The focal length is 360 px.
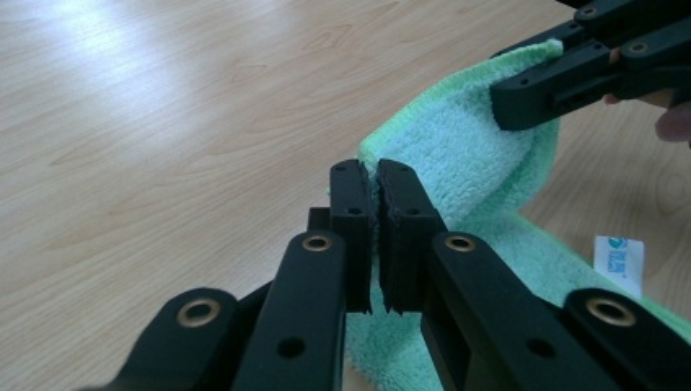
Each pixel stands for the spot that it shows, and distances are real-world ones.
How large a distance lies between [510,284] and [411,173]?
4.4 cm

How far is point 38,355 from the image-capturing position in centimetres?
14.9

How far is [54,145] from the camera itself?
21.5 centimetres

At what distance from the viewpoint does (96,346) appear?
153 mm

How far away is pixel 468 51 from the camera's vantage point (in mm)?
316

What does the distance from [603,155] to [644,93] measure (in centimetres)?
14.3

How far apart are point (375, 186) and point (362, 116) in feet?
0.522

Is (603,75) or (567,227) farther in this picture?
(567,227)

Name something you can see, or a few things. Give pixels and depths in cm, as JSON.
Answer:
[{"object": "white label", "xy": [616, 263], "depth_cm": 18.2}, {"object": "towel", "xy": [463, 155], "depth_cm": 13.5}]

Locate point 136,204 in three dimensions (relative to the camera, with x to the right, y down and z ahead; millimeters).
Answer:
(-117, 5, 196)

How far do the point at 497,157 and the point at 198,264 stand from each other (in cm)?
15.0

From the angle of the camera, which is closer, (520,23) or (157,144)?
(157,144)

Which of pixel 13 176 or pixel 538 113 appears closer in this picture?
pixel 538 113

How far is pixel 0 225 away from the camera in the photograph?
0.182m

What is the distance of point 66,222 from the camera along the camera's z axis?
0.186 meters

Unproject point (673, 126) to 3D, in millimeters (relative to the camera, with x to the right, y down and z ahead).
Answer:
(136, -29, 145)

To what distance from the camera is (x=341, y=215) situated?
79 mm

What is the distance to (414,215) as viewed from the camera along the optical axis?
0.077 meters
